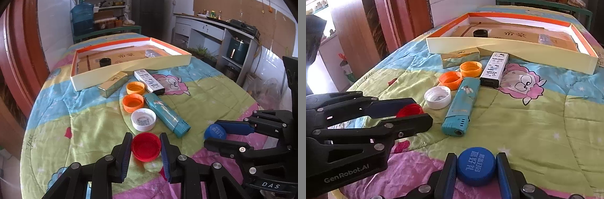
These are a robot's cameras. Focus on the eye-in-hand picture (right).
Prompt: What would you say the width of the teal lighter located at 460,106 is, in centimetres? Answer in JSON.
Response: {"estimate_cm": 2.2}

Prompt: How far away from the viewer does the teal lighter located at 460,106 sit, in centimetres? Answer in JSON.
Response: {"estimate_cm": 16.3}

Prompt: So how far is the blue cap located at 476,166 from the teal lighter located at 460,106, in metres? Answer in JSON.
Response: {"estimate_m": 0.072}

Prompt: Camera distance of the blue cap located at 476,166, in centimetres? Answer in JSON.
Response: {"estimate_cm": 10.8}

